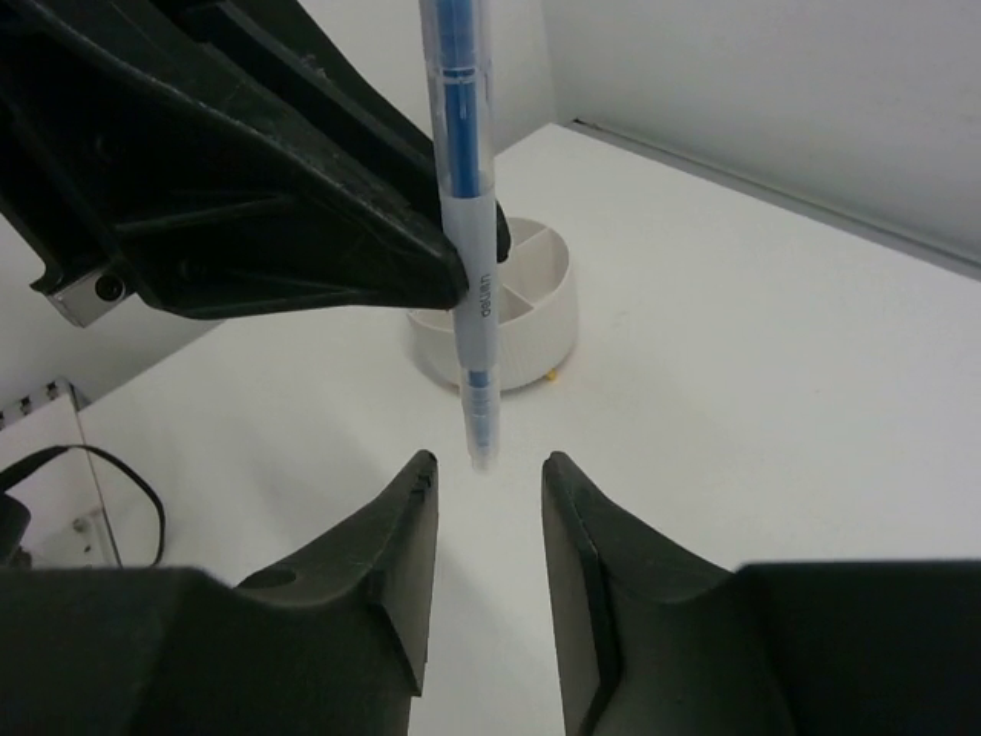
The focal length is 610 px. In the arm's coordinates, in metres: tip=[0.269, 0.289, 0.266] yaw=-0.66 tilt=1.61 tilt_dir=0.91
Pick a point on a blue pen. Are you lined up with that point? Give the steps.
Blue pen: pixel (454, 26)
Where the gripper would land if lowered straight down: (490, 466)
Gap right in the image ~ 0.018 m (as if seen from straight overhead; perspective puts the point's pixel left of the landing spot)
Gap up in the image ~ 0.003 m
Image right, in the arm's axes = (cos(yaw), sin(yaw)) = (cos(-0.66), sin(-0.66)) = (0.790, -0.613)
Image up, in the arm's axes = (-sin(yaw), cos(yaw)) = (0.613, 0.790)
Move = gap right * image right + gap up * image up = 0.018 * (0.790, -0.613) + 0.003 * (0.613, 0.790) = (0.016, -0.009) m
Target = tip + move = (0.269, 0.289) + (0.016, -0.009) = (0.285, 0.280) m
Length of the move = sqrt(0.016**2 + (-0.009)**2) = 0.018 m
Lined up (within 0.02 m)? 0.018 < 0.02, so yes
